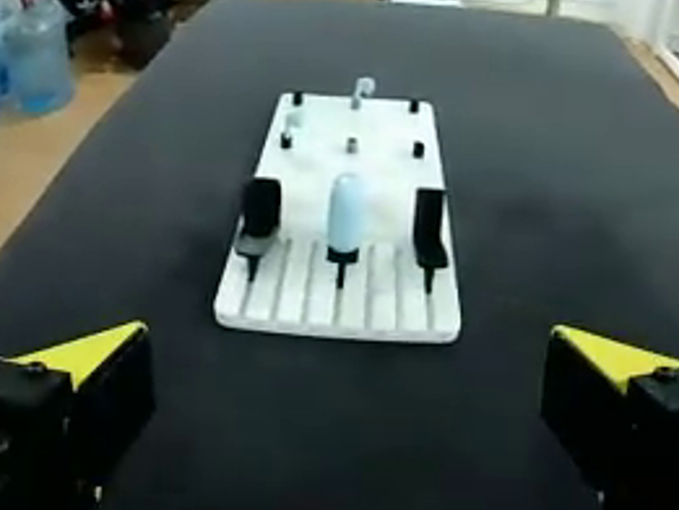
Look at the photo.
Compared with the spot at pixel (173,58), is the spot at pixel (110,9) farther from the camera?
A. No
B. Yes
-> B.
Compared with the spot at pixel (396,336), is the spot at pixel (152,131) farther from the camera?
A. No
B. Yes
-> B.
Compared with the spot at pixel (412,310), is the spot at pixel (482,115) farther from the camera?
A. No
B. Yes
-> B.
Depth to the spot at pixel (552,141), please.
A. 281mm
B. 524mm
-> B.
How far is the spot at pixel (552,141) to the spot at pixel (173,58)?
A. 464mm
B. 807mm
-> A.
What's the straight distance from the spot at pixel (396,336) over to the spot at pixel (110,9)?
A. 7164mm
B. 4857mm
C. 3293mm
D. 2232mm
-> D.
